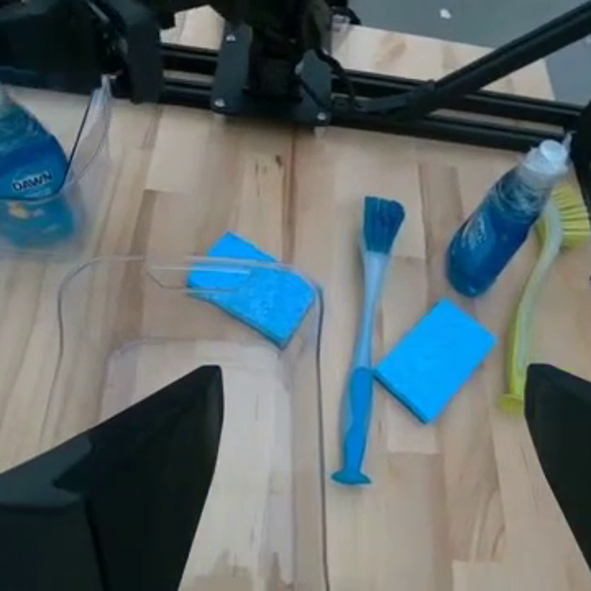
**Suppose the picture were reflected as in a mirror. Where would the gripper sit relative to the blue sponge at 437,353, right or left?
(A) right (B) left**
A

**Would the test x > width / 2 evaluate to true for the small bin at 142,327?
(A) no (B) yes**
A

